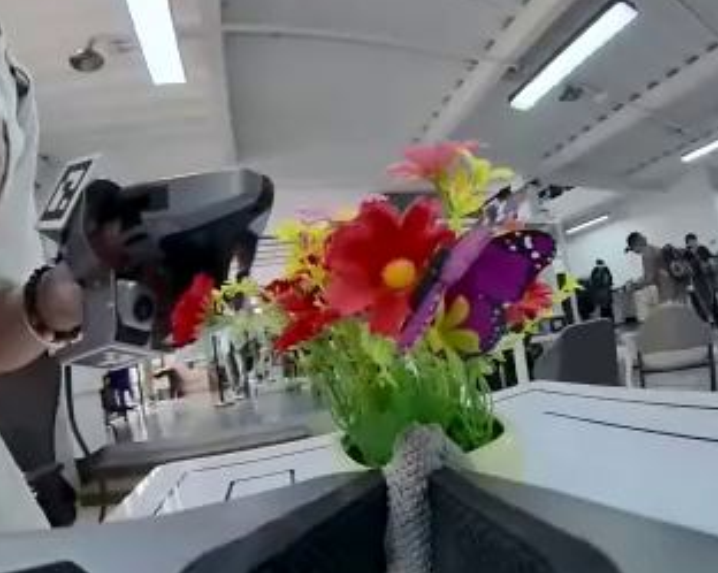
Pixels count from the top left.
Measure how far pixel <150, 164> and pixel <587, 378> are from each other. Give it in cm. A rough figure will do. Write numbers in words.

Four hundred eighteen centimetres

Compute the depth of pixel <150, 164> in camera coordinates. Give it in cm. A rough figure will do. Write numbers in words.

Three hundred thirty-seven centimetres

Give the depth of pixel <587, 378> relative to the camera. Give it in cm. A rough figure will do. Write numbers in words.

One hundred thirty-one centimetres

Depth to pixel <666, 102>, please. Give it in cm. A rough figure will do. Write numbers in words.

Two hundred fifty-seven centimetres

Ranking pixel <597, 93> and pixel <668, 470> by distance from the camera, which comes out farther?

Pixel <597, 93>

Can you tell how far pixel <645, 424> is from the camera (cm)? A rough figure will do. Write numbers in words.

Twenty-six centimetres

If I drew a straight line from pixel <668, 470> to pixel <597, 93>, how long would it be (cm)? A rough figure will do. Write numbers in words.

Three hundred fifty-two centimetres

